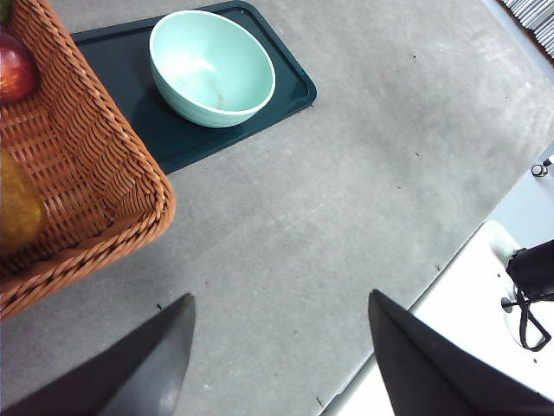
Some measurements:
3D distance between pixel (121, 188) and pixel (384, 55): 45.8 centimeters
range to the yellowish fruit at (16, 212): 21.1 centimeters
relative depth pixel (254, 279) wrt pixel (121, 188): 5.2 centimeters
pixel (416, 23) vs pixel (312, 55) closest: Pixel (312, 55)
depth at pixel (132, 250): 26.5 centimeters
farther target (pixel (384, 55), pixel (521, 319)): Pixel (384, 55)
